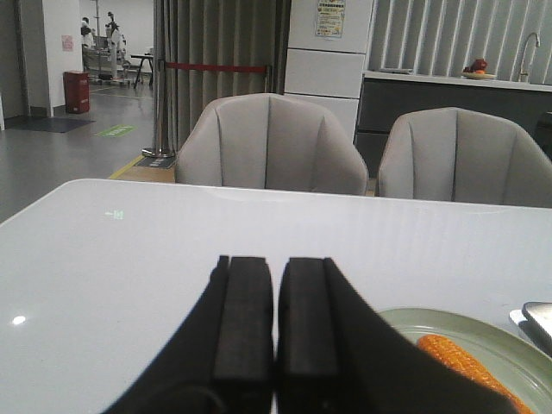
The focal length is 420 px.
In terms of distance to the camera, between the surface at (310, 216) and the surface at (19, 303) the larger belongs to the surface at (310, 216).
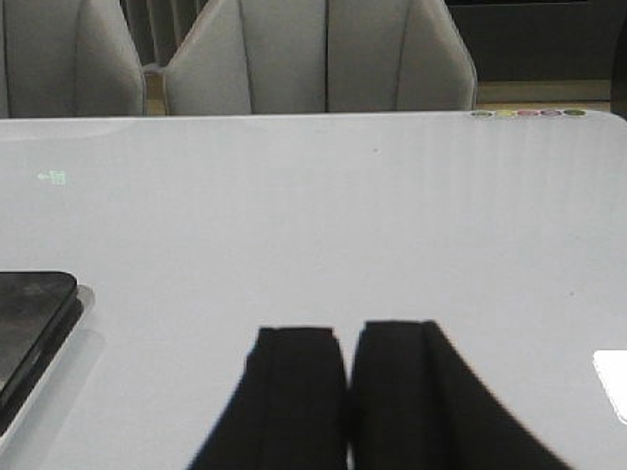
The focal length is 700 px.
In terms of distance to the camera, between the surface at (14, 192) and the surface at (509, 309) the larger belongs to the surface at (14, 192).
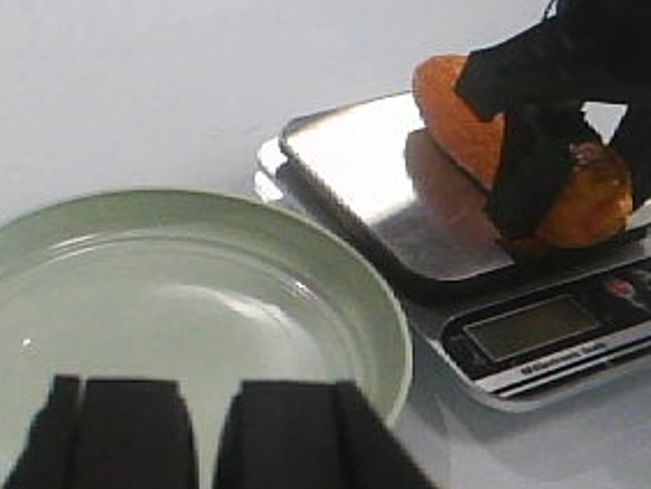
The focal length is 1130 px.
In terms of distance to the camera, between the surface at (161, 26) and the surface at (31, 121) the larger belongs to the surface at (161, 26).
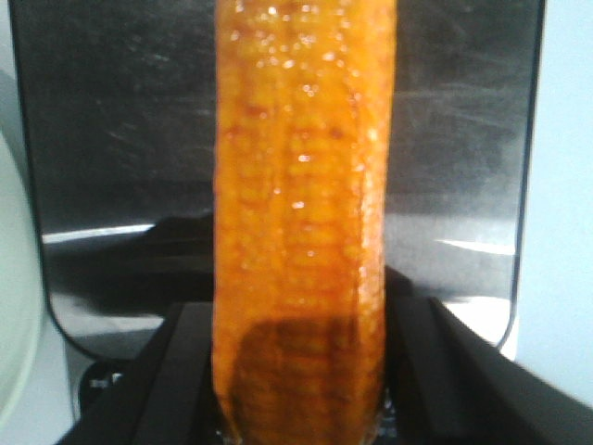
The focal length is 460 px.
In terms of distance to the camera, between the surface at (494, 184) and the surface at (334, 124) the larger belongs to the surface at (494, 184).
